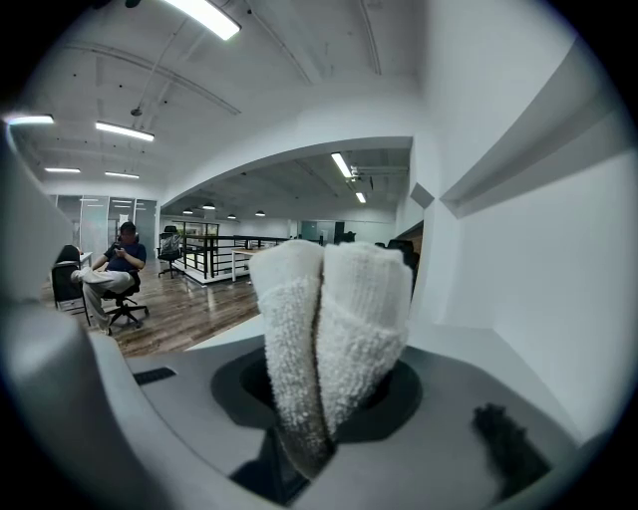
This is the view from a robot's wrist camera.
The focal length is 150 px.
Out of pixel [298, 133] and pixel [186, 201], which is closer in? Between pixel [298, 133] and pixel [186, 201], the one that comes first in depth is pixel [298, 133].
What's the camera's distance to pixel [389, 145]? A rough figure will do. Pixel [389, 145] is at a depth of 129 centimeters.
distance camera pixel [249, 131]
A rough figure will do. Measured from the camera, pixel [249, 131] is 189 centimeters away.
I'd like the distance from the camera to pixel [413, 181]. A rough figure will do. Pixel [413, 181] lies at roughly 118 centimeters from the camera.
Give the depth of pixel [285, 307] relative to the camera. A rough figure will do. The picture puts pixel [285, 307] at a depth of 6 centimeters.
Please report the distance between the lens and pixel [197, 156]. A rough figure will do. By my estimate, pixel [197, 156] is 263 centimeters from the camera.
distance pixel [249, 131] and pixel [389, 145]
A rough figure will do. As the crow flies, pixel [249, 131] to pixel [389, 145] is 215 centimeters.
